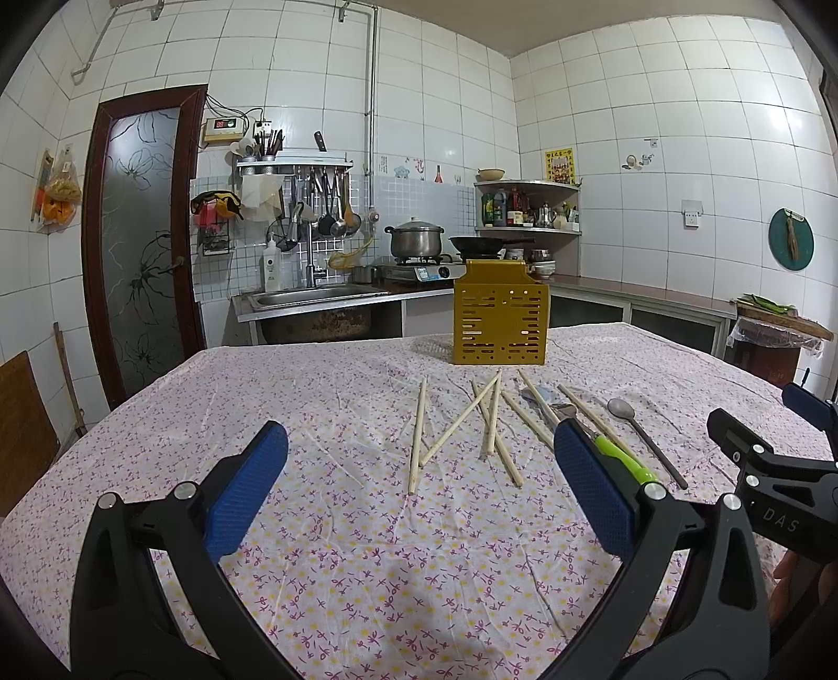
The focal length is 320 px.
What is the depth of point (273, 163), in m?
1.247
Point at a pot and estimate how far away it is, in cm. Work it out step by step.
Position in the image: (417, 241)
Endpoints: (390, 243), (441, 236)
Apparent span = sqrt((441 - 390)^2 + (243 - 236)^2) = 51 px
Real span ≈ 24.2 cm
Depth = focal length * real span / apparent span = 320 * 24.2 / 51 = 151.8 cm
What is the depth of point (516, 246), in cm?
222.9
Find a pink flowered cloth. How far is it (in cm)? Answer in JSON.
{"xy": [315, 398], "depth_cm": 39.4}
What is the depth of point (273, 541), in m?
0.170
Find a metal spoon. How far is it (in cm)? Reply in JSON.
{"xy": [647, 440], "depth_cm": 25.5}
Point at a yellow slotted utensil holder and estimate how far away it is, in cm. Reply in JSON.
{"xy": [500, 319], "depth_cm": 49.4}
